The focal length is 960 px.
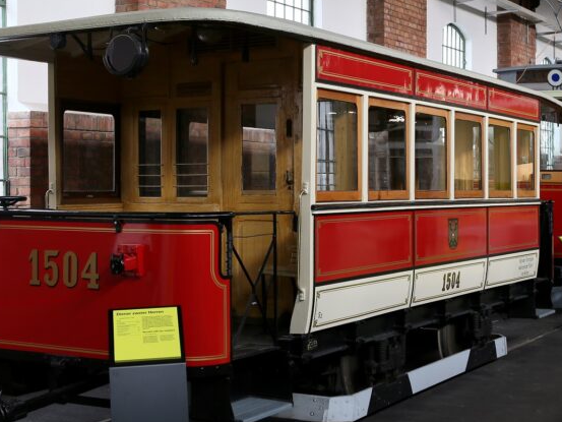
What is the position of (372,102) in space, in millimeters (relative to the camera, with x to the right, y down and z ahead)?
(675, -802, 7025)

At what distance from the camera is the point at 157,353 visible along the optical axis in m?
4.98

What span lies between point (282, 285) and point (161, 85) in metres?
1.77

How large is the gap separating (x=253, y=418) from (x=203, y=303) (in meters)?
0.85

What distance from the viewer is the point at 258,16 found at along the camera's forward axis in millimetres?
5727

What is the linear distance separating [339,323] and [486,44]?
13405mm

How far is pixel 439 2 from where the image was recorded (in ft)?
55.3

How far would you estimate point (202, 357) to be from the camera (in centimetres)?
551

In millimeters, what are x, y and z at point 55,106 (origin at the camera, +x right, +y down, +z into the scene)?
(-1637, -761, 7036)

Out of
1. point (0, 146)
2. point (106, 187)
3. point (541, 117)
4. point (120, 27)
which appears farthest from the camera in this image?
point (541, 117)

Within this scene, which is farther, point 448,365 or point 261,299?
point 448,365

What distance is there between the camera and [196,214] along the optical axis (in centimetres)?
541

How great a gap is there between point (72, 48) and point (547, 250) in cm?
662

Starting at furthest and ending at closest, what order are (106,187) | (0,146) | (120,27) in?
1. (0,146)
2. (106,187)
3. (120,27)

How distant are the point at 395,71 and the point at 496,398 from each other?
2.85 meters

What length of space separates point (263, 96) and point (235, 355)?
1952mm

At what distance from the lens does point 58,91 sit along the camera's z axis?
7031mm

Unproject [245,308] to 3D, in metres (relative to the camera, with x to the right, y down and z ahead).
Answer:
(-0.26, 0.72, 7.06)

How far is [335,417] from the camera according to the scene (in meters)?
6.81

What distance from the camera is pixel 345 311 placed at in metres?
6.71

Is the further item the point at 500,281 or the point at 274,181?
the point at 500,281

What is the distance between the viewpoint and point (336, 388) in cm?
717
